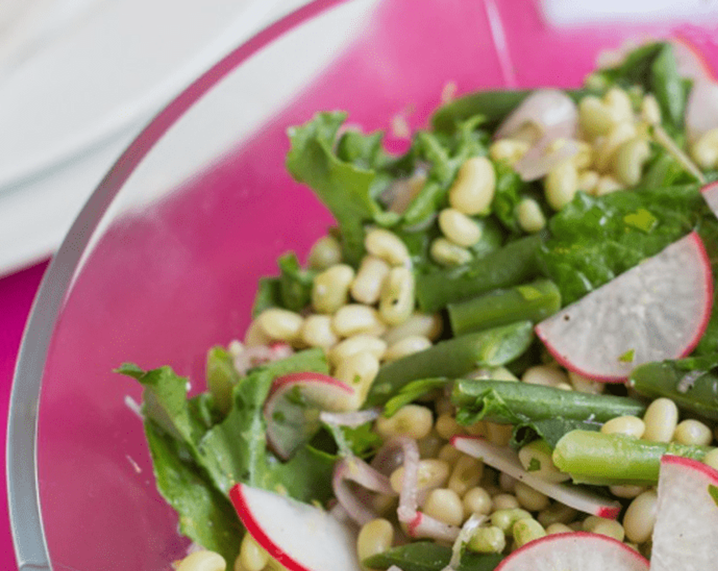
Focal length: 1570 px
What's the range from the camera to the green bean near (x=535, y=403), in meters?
0.343 meters
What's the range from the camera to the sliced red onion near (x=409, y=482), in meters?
0.344 meters
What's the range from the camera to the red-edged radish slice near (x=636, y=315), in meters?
0.360 meters
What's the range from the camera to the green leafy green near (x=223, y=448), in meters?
0.359 meters
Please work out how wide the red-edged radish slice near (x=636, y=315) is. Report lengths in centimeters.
2.2 centimeters
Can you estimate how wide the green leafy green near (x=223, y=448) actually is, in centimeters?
4.8 centimeters
